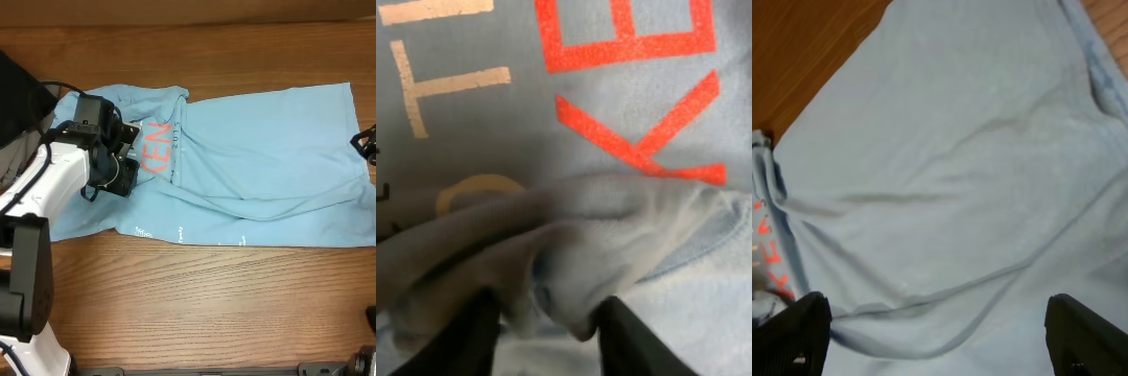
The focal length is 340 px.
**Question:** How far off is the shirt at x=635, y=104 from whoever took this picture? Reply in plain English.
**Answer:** Maybe 4.4 in.

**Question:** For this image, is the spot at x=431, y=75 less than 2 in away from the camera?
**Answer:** no

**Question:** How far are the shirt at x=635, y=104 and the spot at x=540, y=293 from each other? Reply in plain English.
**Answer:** approx 2.6 in

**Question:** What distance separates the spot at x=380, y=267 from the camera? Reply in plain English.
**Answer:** Close to 3.9 in.

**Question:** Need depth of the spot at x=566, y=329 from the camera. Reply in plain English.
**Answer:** Its depth is about 4.4 in.

